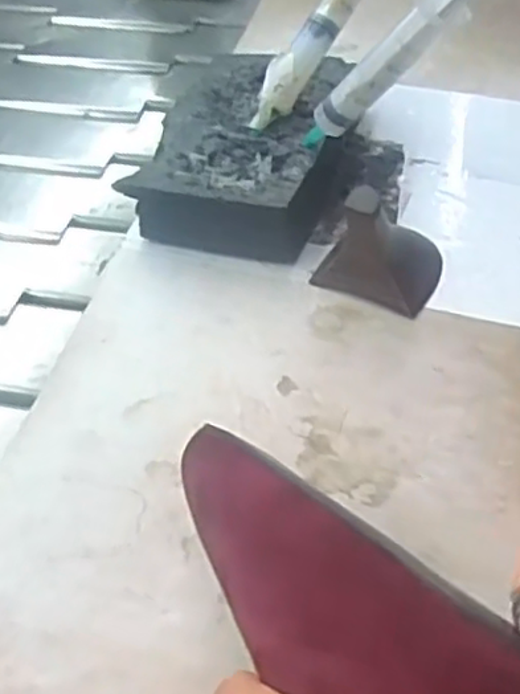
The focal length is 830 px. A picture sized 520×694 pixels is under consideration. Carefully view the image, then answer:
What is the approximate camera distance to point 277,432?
316mm

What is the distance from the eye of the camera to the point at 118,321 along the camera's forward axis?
0.360 m

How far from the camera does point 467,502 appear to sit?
28.9 centimetres

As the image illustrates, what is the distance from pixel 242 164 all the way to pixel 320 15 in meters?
0.083

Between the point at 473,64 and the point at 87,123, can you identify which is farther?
the point at 87,123

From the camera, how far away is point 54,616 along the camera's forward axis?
275 millimetres

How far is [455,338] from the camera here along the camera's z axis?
0.337 m

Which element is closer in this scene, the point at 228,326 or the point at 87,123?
the point at 228,326

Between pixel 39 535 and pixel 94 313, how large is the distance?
10.5 cm

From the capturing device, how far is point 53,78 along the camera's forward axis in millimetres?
615

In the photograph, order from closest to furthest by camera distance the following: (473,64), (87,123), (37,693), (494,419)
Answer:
(37,693), (494,419), (473,64), (87,123)

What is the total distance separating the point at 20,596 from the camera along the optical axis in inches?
11.05

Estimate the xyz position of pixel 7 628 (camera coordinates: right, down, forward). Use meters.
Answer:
(-0.078, 0.086, 0.274)

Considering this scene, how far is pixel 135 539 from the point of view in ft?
0.955

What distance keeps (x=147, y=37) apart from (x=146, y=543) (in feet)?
1.595

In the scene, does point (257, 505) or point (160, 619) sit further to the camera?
point (160, 619)

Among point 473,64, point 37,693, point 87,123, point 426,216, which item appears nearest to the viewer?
point 37,693

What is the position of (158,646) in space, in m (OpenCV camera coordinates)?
(-0.031, 0.091, 0.267)

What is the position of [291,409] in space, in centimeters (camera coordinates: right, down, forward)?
(1.3, 2.3, 32.2)

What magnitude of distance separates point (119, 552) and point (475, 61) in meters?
0.353

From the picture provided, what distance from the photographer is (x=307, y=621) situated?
7.32 inches

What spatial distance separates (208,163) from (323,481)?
161mm

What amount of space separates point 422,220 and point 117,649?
0.229 meters
